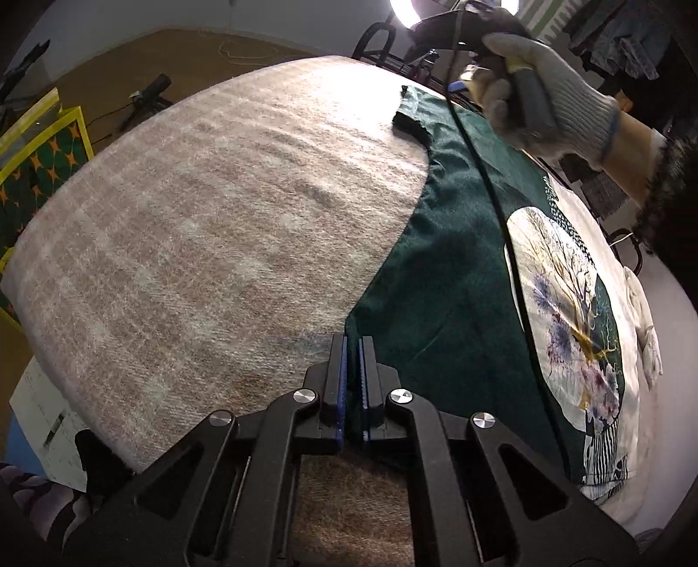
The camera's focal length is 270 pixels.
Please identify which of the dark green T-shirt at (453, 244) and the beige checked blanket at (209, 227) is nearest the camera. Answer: The nearer one is the beige checked blanket.
